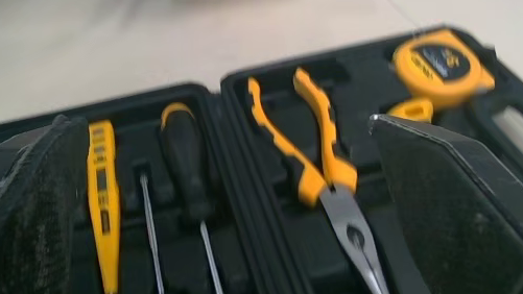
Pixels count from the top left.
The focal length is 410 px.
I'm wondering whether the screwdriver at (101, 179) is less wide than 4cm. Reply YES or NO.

YES.

